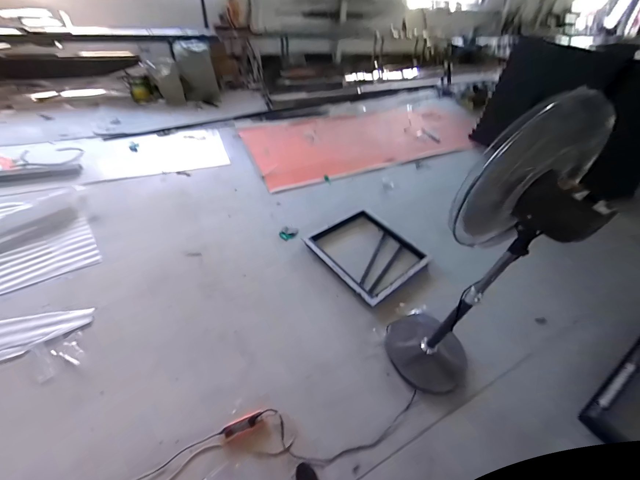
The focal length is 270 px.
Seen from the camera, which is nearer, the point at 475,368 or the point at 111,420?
the point at 111,420

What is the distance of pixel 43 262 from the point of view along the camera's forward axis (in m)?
1.815

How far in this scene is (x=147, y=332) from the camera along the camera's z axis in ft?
4.777

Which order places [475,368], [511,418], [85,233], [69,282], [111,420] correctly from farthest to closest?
[85,233] → [69,282] → [475,368] → [511,418] → [111,420]

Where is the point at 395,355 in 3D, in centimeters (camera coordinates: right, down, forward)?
(41.4, 63.7, 148.6)

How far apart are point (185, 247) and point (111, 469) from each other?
128.0 cm

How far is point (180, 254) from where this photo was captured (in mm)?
1942

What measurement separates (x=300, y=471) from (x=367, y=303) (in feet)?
3.025

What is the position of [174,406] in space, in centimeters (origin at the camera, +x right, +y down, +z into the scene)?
(-69.9, 79.7, 129.2)

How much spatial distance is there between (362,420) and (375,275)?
1.093 metres

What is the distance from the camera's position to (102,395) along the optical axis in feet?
3.946

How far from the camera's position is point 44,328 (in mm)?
1492

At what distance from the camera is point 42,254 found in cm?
185.3

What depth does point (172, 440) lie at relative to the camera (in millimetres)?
1217

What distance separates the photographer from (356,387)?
1543mm

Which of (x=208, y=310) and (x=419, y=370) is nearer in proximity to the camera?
(x=419, y=370)

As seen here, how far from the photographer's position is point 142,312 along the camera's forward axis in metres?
1.560

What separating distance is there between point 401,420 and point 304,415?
1.691 ft

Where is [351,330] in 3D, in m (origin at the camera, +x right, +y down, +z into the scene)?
(0.190, 0.549, 1.626)

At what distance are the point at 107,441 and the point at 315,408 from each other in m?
0.945

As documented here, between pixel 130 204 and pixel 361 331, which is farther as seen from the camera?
pixel 130 204

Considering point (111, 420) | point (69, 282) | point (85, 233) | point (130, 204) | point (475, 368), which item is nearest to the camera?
point (111, 420)

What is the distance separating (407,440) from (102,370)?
151.1 centimetres
